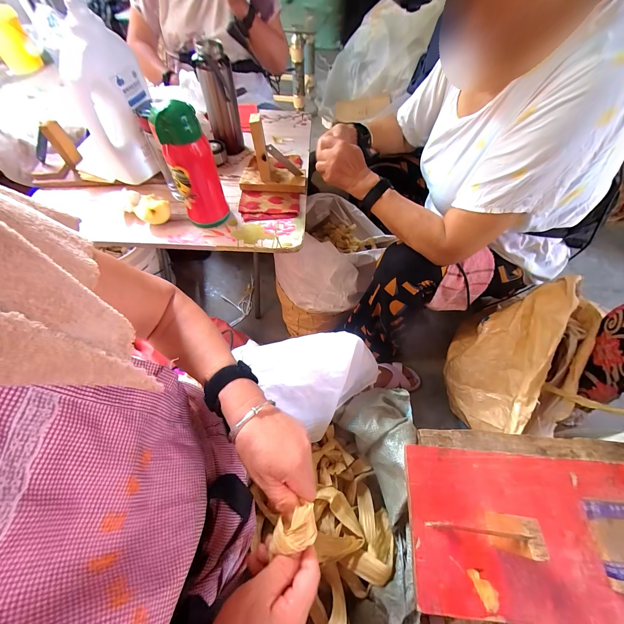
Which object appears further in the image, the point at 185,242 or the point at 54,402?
the point at 185,242

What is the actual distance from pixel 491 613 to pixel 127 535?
0.386 meters

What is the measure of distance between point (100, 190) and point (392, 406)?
798mm

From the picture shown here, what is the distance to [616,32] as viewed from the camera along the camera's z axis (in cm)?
33.5

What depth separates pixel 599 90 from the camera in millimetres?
347

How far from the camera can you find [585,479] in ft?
1.207

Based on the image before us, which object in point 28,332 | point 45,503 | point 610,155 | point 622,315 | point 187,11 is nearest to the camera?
point 28,332

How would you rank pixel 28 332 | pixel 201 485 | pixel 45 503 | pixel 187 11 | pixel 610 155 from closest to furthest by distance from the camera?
pixel 28 332 < pixel 45 503 < pixel 201 485 < pixel 610 155 < pixel 187 11

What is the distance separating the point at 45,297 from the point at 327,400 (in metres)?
0.380

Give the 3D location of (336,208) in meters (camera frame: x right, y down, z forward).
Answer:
(0.077, -0.320, 0.839)

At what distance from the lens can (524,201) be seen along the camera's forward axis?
17.28 inches

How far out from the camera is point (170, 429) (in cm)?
28.7

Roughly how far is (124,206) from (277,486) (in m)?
0.606

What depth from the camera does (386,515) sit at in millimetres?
506

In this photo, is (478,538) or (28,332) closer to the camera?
(28,332)

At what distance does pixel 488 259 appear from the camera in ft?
1.980

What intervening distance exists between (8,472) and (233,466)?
0.803 feet

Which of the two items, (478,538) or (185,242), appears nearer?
(478,538)

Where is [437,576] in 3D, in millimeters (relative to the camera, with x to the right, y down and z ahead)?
(145, 305, 315)

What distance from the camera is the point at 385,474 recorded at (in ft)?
1.528

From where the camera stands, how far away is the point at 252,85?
3.374ft

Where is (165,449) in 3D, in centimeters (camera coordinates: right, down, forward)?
(-14.5, 13.5, 26.9)

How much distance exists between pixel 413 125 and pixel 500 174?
0.373 metres
